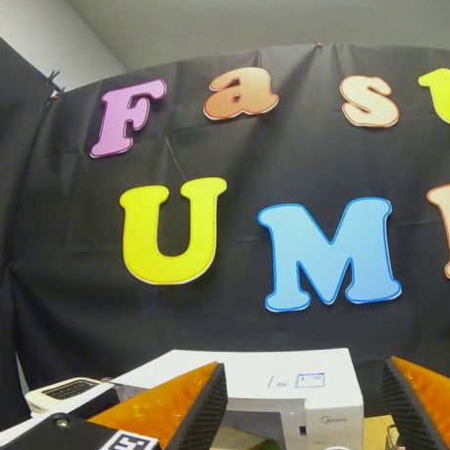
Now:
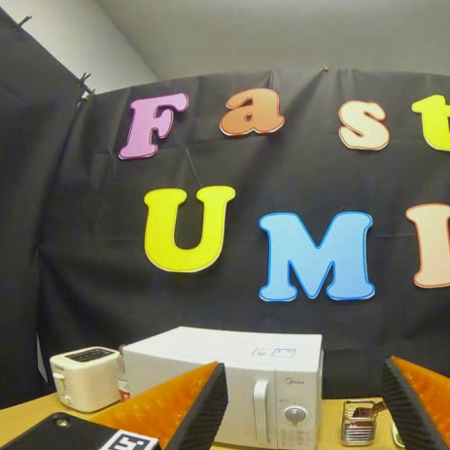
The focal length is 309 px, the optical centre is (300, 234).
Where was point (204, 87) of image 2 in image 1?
[184, 72]
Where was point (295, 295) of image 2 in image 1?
[309, 302]
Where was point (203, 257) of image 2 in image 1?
[194, 263]
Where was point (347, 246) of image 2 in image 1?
[365, 238]
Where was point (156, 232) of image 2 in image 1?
[137, 238]
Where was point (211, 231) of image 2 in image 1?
[201, 232]
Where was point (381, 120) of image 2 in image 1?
[387, 95]
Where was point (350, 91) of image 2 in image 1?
[349, 67]
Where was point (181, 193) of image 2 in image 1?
[162, 190]
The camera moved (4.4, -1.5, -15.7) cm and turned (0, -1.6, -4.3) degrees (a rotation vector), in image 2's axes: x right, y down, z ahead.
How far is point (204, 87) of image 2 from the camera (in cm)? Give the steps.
Match in image 1: (184, 72)
Lens distortion: too large to triangulate
Estimated depth ~ 109.7 cm
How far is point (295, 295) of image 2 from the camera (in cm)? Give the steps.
Match in image 1: (309, 302)
Lens distortion: too large to triangulate
Estimated depth ~ 89.5 cm
